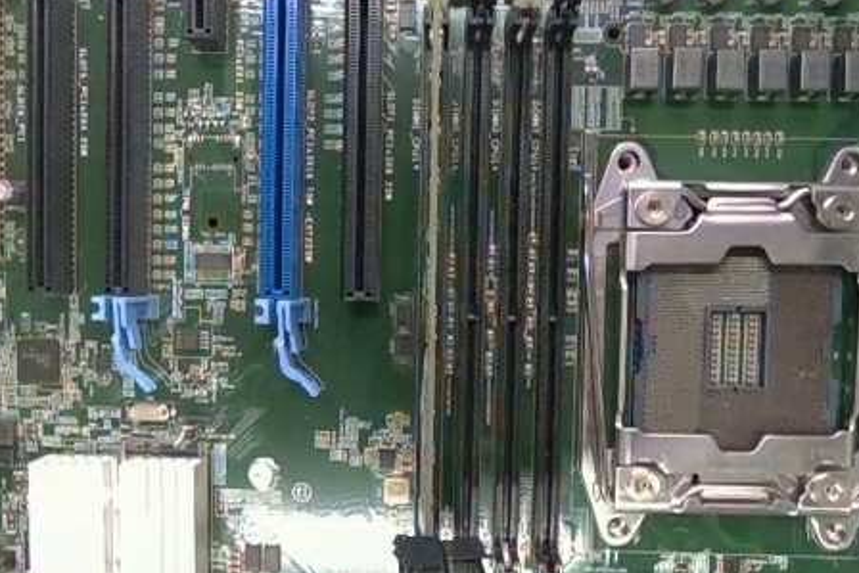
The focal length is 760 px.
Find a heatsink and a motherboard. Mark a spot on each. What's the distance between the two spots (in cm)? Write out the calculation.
Heatsink: pixel (119, 533), depth: about 19.1 cm
Motherboard: pixel (349, 204), depth: about 19.4 cm
Gap across the image: about 10.3 cm
Depth gap = 19.4 - 19.1 = 0.3 cm
Distance = sqrt(gap across the image^2 + depth gap^2) = sqrt(10.3^2 + 0.3^2) = 10.3 cm
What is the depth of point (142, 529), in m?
0.191
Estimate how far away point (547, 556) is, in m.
0.196
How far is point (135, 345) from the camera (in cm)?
19.0
